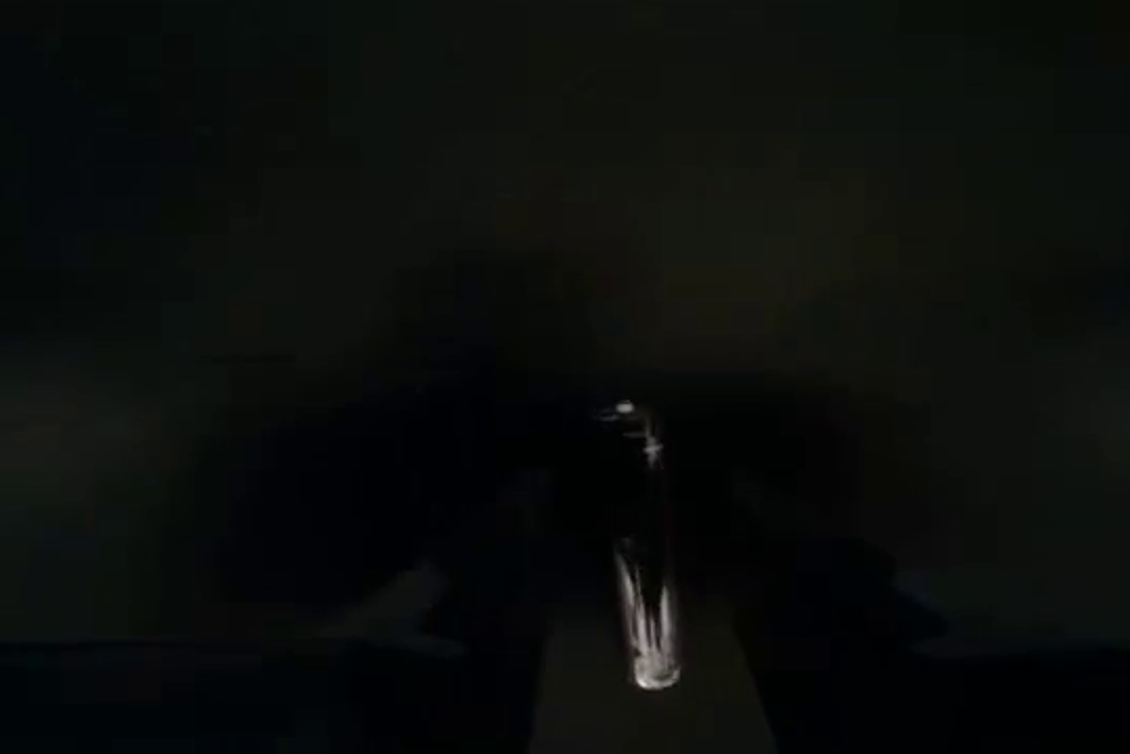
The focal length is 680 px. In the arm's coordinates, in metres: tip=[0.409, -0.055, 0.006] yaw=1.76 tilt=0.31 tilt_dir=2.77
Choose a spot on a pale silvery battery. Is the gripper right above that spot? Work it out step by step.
Pale silvery battery: pixel (649, 608)
Spot straight below the gripper: (630, 502)
Gap right in the picture ≈ 0.002 m
Gap up in the picture ≈ -0.017 m
Picture right, in the arm's axes = (cos(yaw), sin(yaw)) = (cos(1.76), sin(1.76)) = (-0.188, 0.982)
Picture up, in the arm's axes = (-sin(yaw), cos(yaw)) = (-0.982, -0.188)
Move = gap right · picture right + gap up · picture up = 0.002 · (-0.188, 0.982) + (-0.017) · (-0.982, -0.188) = (0.016, 0.005) m
Target = tip + move = (0.409, -0.055) + (0.016, 0.005) = (0.425, -0.050) m
Distance to move = √(0.016² + 0.005²) = 0.017 m
Lined up (within 0.02 m)? 0.017 < 0.02, so yes
